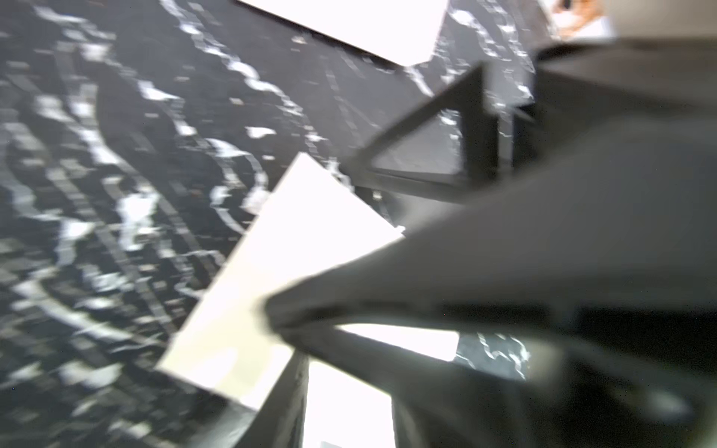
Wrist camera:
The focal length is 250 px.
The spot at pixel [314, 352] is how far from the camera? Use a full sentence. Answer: Along the camera's viewing axis, the spot at pixel [314, 352] is 2.7 in out.
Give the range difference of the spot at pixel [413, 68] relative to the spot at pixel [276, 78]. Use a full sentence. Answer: Behind the spot at pixel [276, 78], at a greater camera distance, sits the spot at pixel [413, 68], by 2.1 in.
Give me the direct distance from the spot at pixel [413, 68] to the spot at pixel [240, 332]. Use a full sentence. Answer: The straight-line distance between the spot at pixel [413, 68] and the spot at pixel [240, 332] is 7.6 in.
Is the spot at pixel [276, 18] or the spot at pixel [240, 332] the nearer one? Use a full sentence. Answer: The nearer to the camera, of the spot at pixel [276, 18] and the spot at pixel [240, 332], is the spot at pixel [240, 332].
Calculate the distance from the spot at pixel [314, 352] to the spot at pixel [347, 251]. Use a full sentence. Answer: The real-world distance between the spot at pixel [314, 352] and the spot at pixel [347, 251] is approximately 2.8 in.
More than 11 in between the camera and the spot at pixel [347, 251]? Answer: no
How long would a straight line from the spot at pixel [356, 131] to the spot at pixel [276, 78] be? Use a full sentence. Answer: The vector from the spot at pixel [356, 131] to the spot at pixel [276, 78] has a length of 2.0 in.
